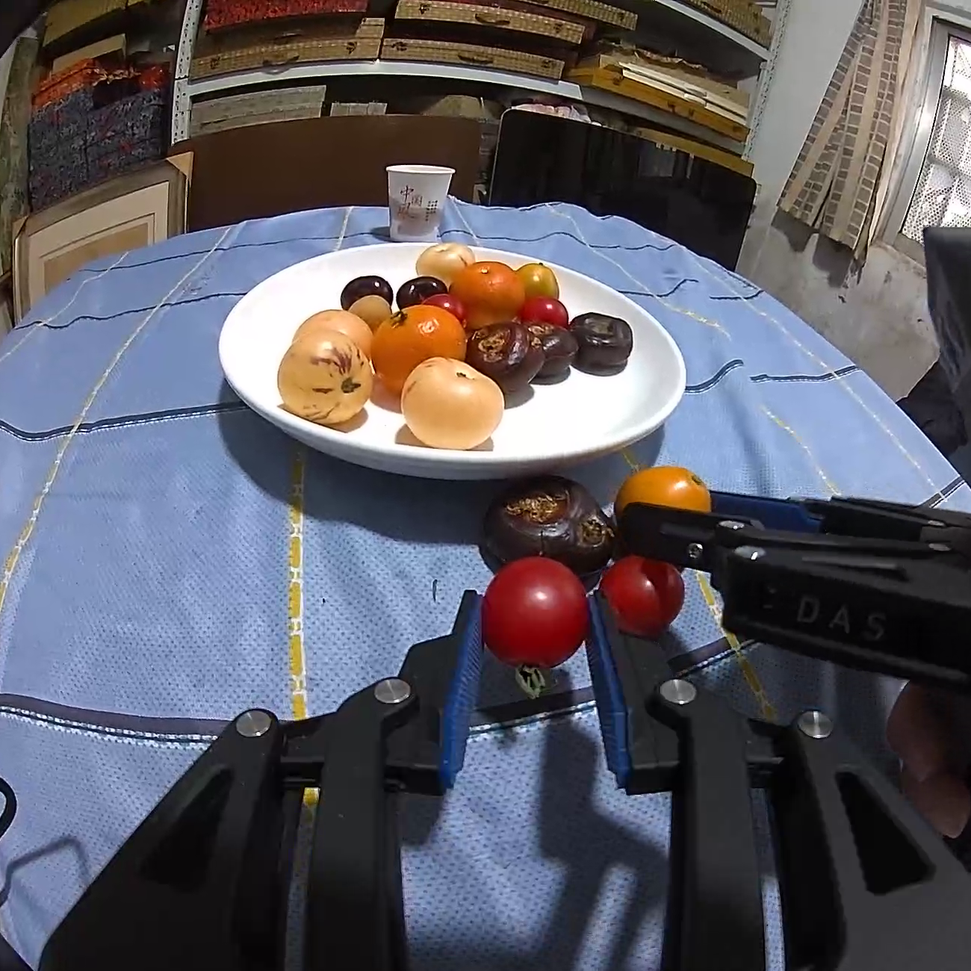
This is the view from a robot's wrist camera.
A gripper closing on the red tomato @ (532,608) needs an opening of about 27 mm.
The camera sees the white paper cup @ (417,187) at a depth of 377 mm.
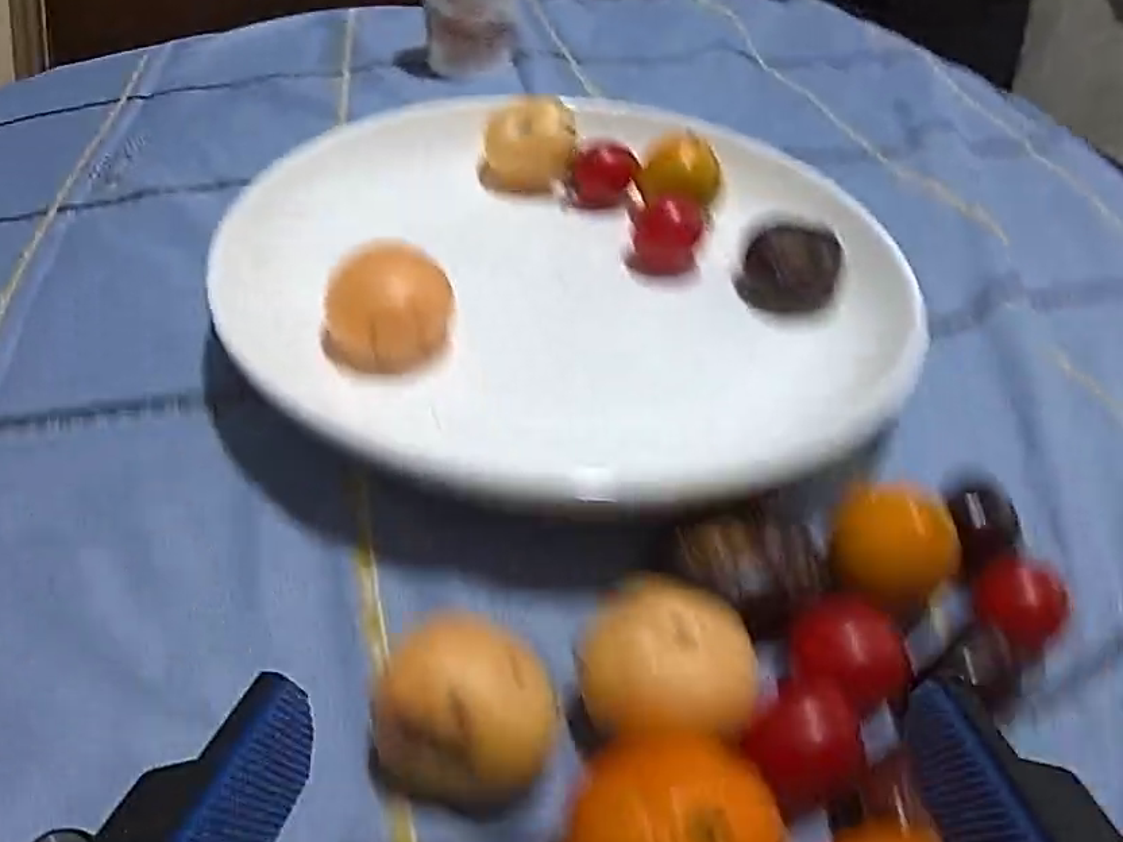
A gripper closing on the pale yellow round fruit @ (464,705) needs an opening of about 39 mm.
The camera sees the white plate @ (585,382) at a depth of 273 mm.
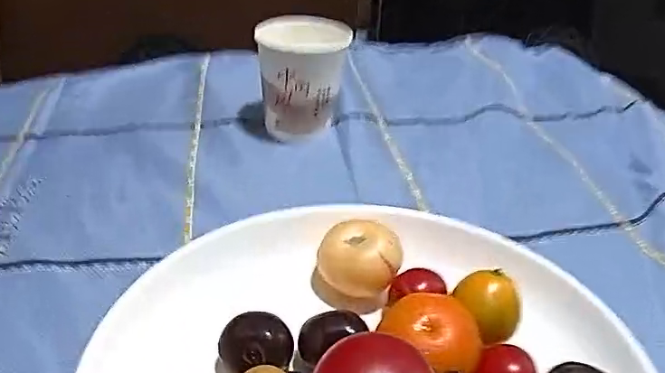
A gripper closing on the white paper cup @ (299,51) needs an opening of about 60 mm.
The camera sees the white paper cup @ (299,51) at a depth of 368 mm.
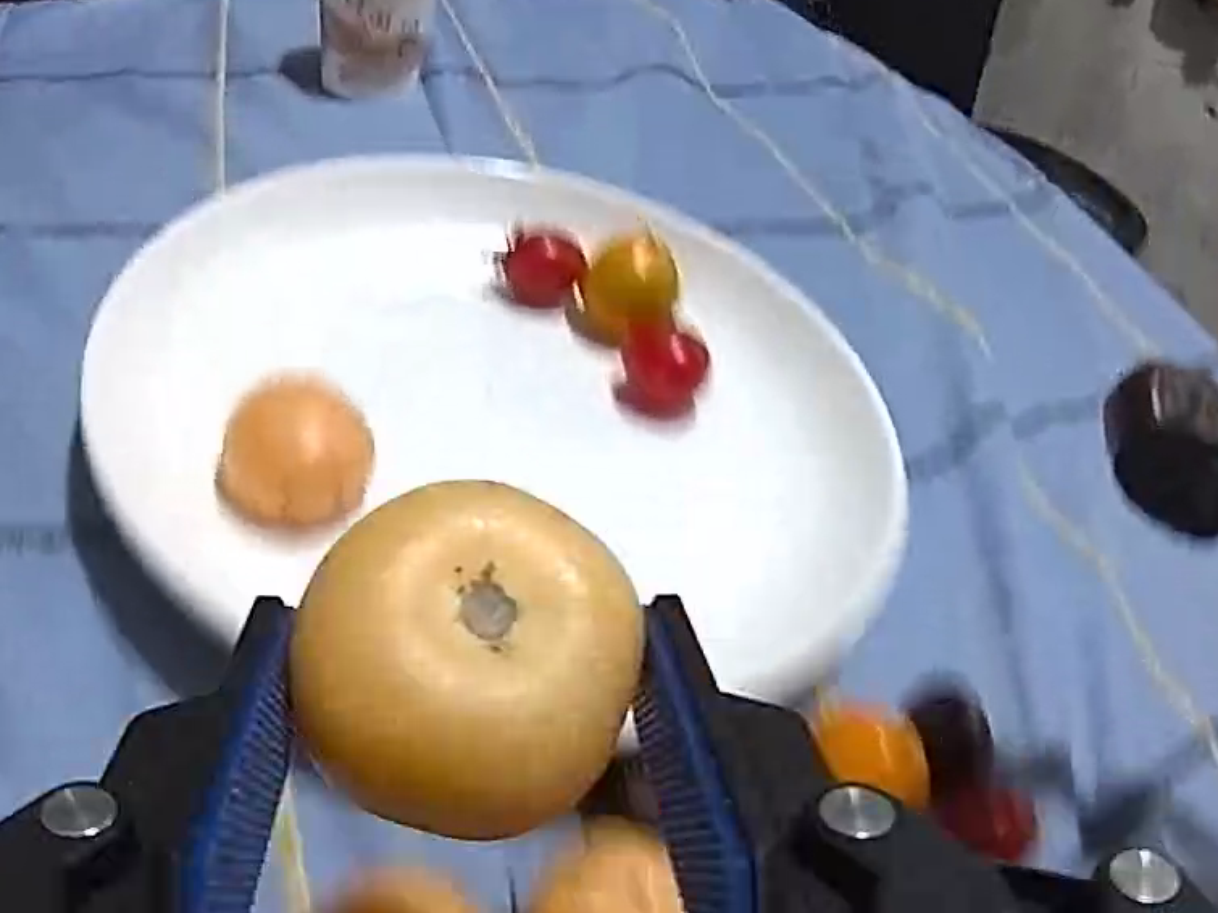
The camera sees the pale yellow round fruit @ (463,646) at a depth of 103 mm.
